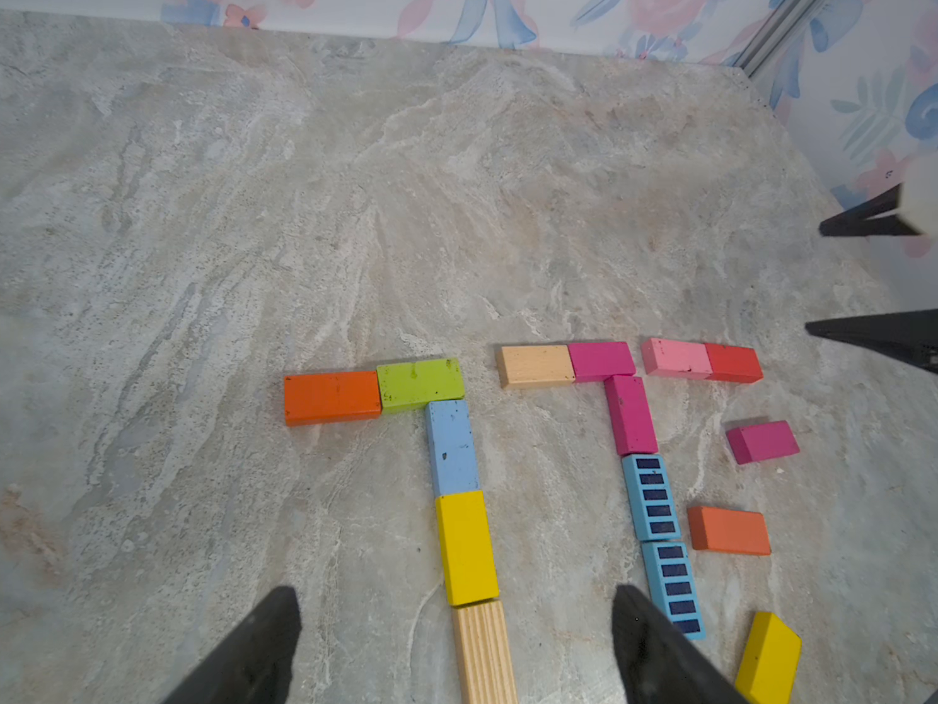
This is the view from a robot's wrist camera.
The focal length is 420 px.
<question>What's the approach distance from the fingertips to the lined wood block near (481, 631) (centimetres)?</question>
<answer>9.4</answer>
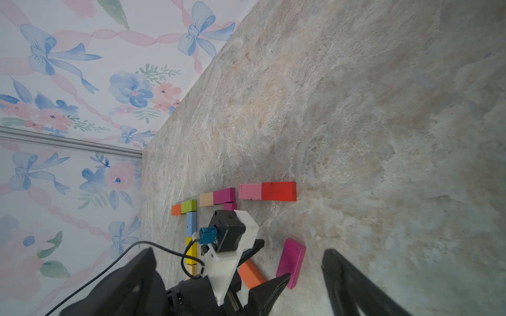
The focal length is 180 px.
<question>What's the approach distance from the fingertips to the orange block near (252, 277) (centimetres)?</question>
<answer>13.1</answer>
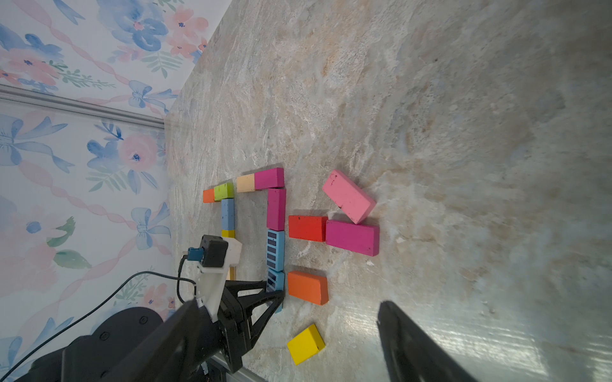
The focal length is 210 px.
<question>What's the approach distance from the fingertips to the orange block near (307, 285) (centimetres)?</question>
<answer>14.4</answer>
